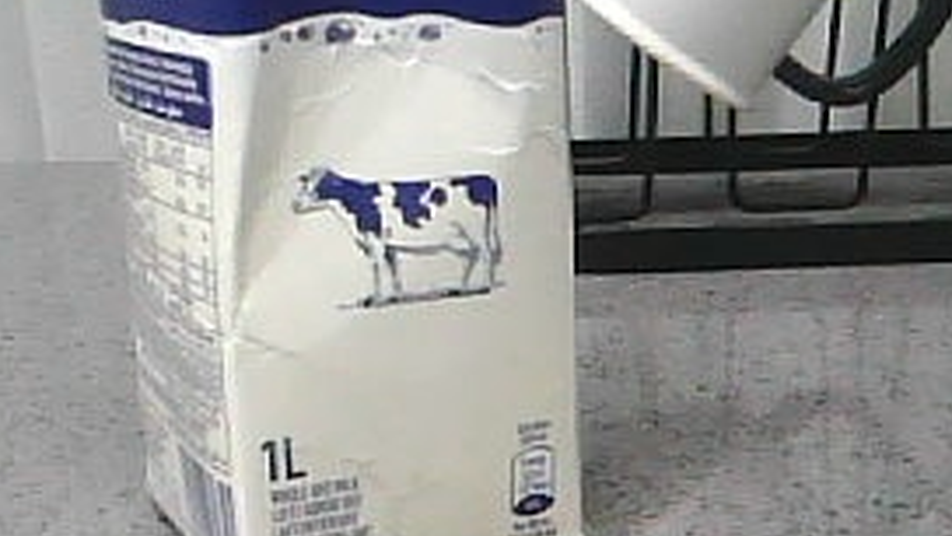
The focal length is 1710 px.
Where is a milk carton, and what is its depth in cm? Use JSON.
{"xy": [337, 131], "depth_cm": 30.5}
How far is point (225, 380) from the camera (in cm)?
31.5
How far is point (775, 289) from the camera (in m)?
0.529
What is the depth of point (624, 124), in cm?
69.1
